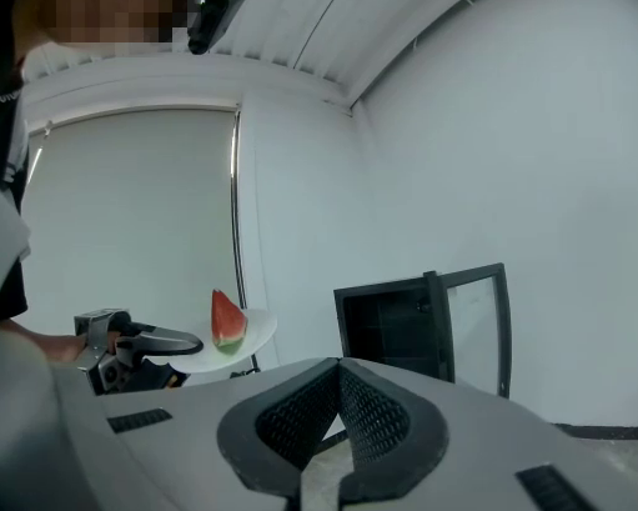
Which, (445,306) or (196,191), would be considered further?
(196,191)

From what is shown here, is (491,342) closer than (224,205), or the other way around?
(491,342)

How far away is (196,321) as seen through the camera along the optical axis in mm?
973

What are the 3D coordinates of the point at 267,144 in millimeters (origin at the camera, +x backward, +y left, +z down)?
(-1165, 350, -742)

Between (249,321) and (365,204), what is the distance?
1.320 meters

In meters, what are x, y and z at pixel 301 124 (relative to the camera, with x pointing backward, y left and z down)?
(-1.320, 0.152, -1.017)

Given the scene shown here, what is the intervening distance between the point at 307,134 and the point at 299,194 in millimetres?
554

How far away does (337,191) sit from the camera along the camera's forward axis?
4.310 feet

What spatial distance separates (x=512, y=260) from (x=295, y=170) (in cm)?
135.2

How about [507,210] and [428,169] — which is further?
[428,169]

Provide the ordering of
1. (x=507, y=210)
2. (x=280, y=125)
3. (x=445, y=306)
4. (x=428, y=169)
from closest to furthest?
(x=445, y=306) < (x=507, y=210) < (x=428, y=169) < (x=280, y=125)

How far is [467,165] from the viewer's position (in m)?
0.799

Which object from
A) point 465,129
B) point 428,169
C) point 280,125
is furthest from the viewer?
point 280,125

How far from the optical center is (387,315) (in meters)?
0.741

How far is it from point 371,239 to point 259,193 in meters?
0.824

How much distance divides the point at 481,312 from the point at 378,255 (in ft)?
2.921

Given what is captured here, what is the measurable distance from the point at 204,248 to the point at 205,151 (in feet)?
2.299

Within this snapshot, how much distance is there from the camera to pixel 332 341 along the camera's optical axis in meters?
1.060

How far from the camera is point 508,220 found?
639 mm

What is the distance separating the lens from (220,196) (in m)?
1.169

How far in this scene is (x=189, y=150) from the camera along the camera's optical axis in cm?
112.3

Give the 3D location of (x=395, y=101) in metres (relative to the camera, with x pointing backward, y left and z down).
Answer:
(-1.168, -0.553, -1.199)

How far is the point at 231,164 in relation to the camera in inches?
48.58
